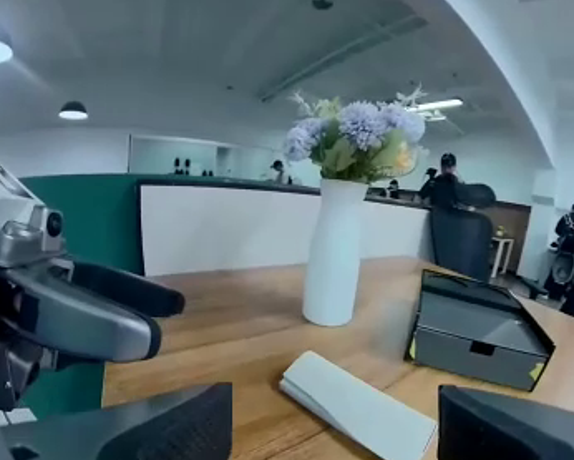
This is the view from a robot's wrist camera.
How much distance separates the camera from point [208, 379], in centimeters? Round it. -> 26 centimeters
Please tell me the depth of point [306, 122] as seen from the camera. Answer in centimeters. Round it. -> 33 centimeters
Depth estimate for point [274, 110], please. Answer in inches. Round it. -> 240 inches
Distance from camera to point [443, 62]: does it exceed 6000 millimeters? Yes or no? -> no
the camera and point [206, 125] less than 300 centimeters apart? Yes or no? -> no
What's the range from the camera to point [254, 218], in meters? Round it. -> 0.65 meters
